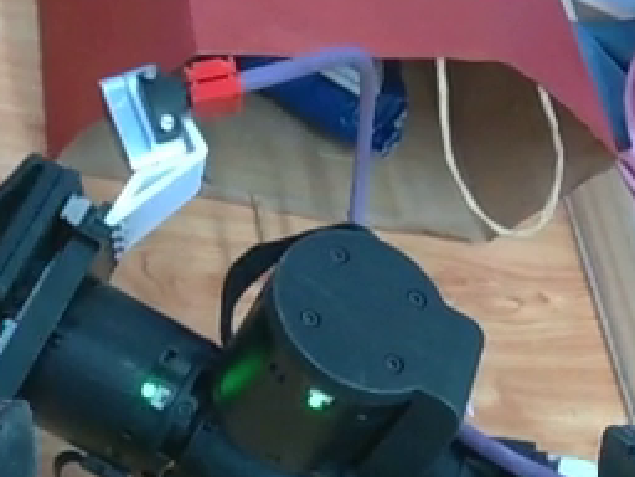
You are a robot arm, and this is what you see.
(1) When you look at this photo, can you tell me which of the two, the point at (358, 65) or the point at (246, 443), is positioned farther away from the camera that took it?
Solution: the point at (358, 65)
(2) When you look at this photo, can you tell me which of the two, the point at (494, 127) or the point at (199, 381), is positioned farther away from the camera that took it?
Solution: the point at (494, 127)
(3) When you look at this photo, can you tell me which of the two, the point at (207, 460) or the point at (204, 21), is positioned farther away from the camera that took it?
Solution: the point at (204, 21)
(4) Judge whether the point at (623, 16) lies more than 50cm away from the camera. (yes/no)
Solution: yes
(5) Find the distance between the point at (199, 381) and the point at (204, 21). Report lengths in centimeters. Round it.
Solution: around 18cm
